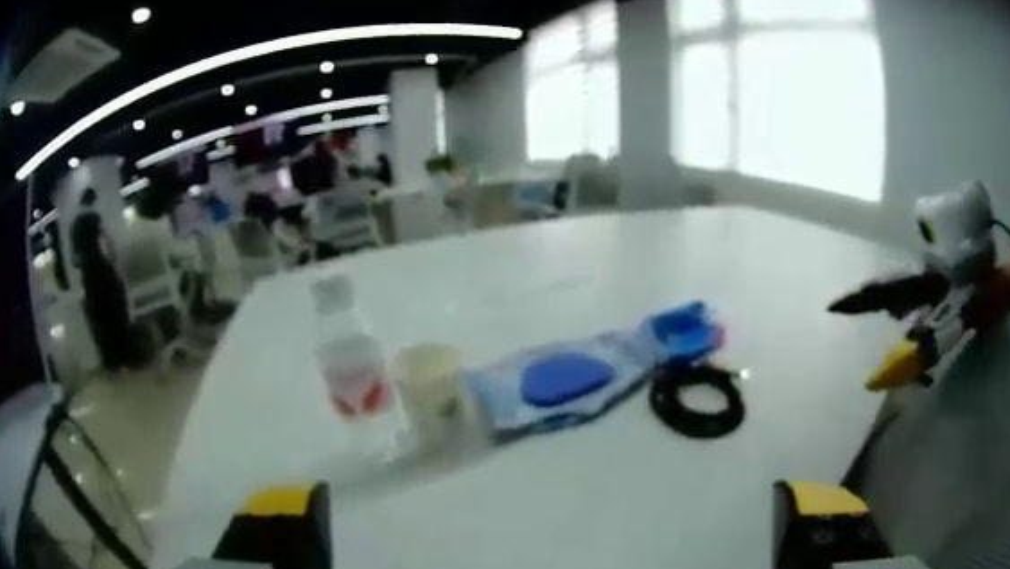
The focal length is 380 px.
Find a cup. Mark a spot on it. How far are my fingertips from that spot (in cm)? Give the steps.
Where the fingertips would meet: pixel (538, 475), depth: about 12.4 cm
Cup: pixel (426, 368), depth: about 31.8 cm
Forward = object depth - fingertip depth = 31.8 - 12.4 = 19.4 cm
Right of the fingertips: about -10.2 cm
Down from the fingertips: about -1.5 cm
Distance = sqrt(forward^2 + right^2 + down^2) = sqrt(19.4^2 + (-10.2)^2 + (-1.5)^2) = 22.0 cm
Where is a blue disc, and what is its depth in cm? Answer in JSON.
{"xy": [560, 377], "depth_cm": 41.7}
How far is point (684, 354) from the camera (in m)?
0.450
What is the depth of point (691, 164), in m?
2.688
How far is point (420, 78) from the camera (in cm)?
480.1
